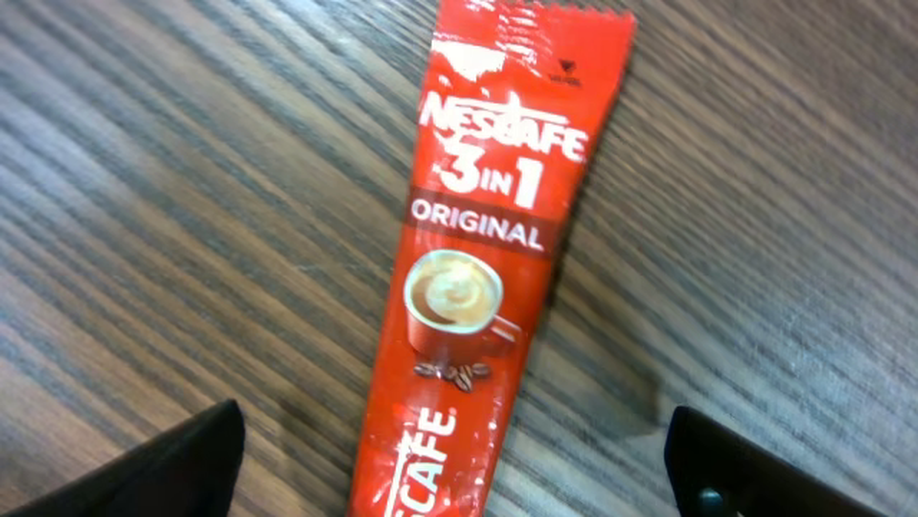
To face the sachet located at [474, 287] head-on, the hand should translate 4 mm to the right and 29 mm up.
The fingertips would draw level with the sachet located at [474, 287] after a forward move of 6 mm.
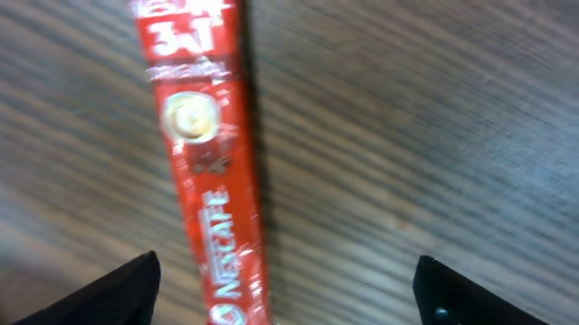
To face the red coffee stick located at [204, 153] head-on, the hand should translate 27 mm to the left and 34 mm up.
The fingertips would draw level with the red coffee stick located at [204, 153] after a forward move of 16 mm.
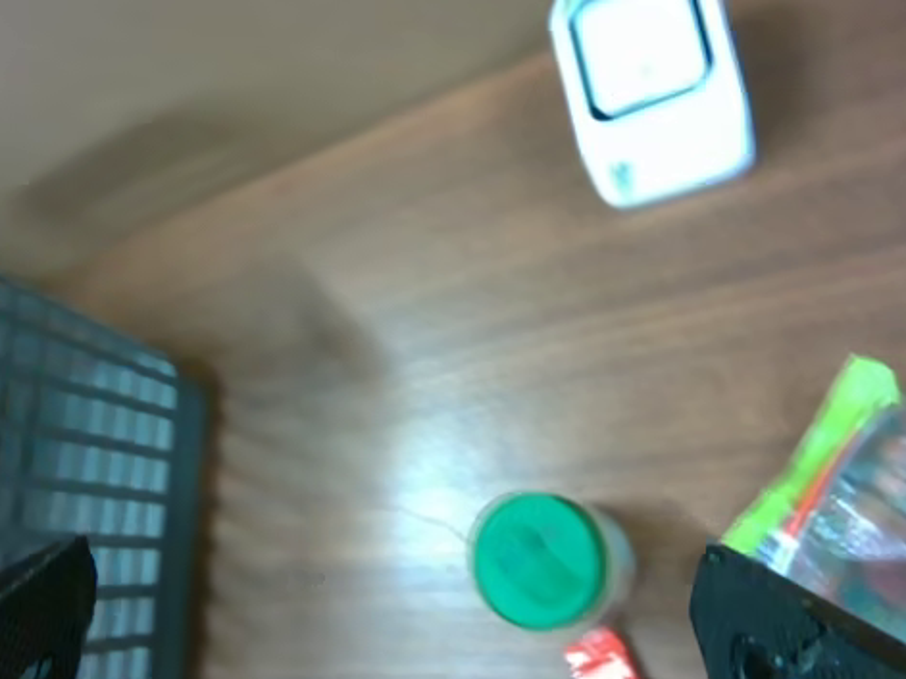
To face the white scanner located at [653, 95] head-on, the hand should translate 151 mm to the right and 53 mm up.
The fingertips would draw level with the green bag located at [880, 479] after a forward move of 162 mm.
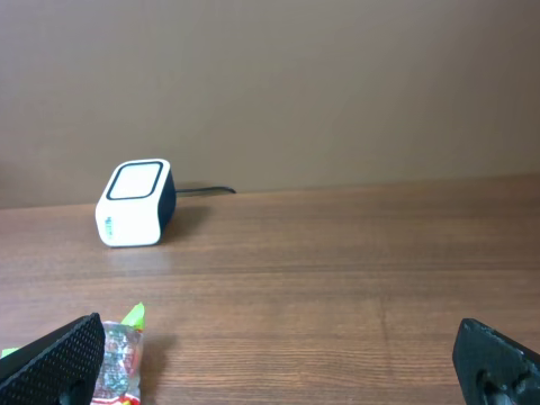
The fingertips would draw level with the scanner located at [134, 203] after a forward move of 375 mm.
